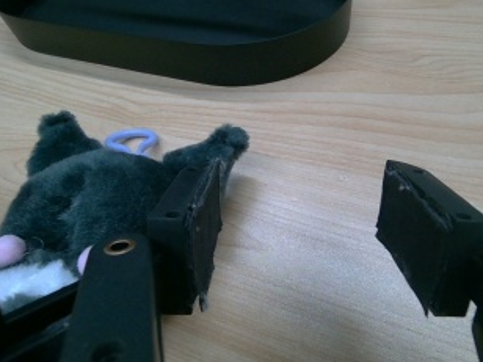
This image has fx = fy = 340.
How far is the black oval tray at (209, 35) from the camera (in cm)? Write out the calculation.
Actual size: about 24.7 cm
Edges: (16, 36), (345, 36)
Size in the image = 345 - 16 = 329 px
Distance = focal length * actual size / size in the image = 340 * 24.7 / 329 = 25.5 cm
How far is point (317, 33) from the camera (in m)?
0.21
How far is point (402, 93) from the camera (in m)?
0.20
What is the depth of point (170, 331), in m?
0.13
